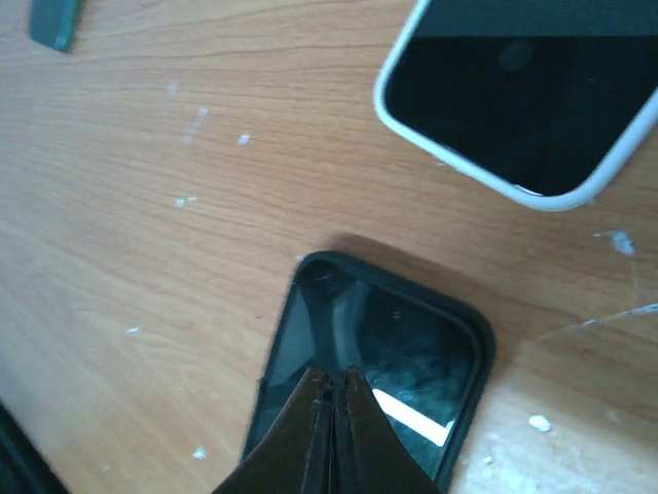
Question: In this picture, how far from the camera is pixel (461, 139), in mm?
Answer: 118

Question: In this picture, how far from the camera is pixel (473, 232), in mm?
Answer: 128

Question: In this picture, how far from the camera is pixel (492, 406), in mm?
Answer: 123

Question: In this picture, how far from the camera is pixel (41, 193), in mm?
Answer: 311

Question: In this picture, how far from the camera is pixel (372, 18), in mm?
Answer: 150

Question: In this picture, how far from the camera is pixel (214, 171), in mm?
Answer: 198

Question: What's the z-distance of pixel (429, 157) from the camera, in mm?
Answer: 137

